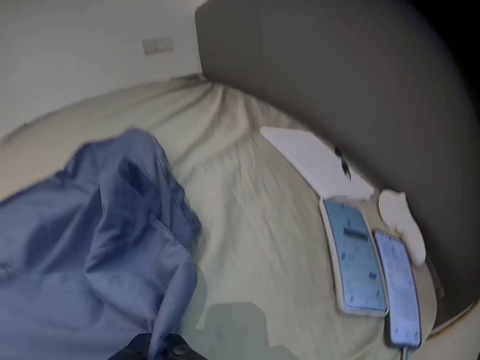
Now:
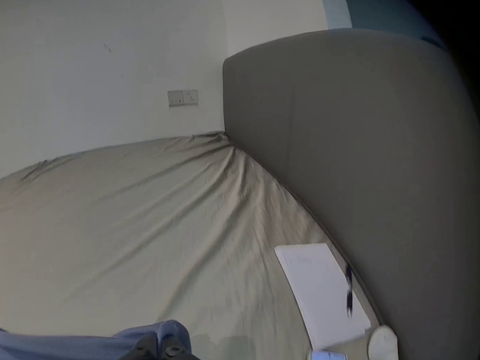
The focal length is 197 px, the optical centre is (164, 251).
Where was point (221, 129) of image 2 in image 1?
[199, 70]
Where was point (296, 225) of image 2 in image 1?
[278, 122]
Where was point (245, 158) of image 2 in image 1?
[224, 88]
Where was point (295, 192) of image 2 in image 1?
[274, 101]
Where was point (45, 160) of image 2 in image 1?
[25, 123]
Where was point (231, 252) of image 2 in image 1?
[217, 134]
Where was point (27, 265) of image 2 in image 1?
[14, 188]
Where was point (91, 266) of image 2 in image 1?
hidden
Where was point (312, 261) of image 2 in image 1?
[299, 140]
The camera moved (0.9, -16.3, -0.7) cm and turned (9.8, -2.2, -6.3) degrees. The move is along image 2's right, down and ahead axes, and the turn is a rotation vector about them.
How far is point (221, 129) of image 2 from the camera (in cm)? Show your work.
Match in image 1: (199, 70)
Lens distortion: too large to triangulate
Depth by eye ≈ 107.3 cm
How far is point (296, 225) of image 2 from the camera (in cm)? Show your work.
Match in image 1: (278, 122)
Lens distortion: too large to triangulate
Depth by eye ≈ 42.0 cm
